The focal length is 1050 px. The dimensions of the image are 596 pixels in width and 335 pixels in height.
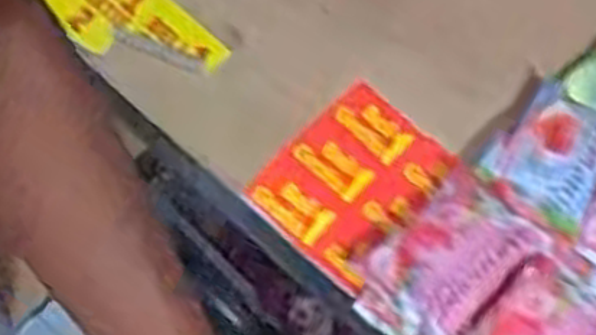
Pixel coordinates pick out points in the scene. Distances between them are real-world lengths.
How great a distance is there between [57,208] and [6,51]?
2.84 inches

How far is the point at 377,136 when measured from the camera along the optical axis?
2.237ft

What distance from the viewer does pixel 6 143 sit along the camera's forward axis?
466 mm

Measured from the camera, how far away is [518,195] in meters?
0.621

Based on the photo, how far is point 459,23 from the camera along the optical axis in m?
0.726

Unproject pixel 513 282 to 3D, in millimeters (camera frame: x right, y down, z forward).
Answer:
(125, 67, 602)

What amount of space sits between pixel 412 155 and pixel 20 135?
0.287 metres

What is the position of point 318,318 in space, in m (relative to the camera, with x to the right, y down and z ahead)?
(0.022, 0.165, 1.148)

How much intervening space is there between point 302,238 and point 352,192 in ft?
0.148

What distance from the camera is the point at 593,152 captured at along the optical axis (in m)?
0.627

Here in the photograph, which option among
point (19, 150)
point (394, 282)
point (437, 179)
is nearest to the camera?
point (19, 150)

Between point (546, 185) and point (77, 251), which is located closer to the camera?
point (77, 251)

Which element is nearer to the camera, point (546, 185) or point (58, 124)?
point (58, 124)

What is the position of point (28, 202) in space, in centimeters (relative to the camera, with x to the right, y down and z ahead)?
(-11.9, 1.6, 47.1)

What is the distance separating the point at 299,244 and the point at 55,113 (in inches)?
8.51

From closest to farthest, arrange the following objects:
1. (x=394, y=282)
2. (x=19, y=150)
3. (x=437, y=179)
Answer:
(x=19, y=150) → (x=394, y=282) → (x=437, y=179)

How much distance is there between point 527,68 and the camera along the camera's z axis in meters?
0.710

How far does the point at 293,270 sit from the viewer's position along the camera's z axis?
715 mm

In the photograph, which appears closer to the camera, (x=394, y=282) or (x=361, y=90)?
(x=394, y=282)

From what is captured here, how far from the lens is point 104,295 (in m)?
0.483

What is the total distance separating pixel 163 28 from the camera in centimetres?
70.0

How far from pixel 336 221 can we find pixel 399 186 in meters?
0.047

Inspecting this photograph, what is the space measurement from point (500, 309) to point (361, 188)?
0.406 ft
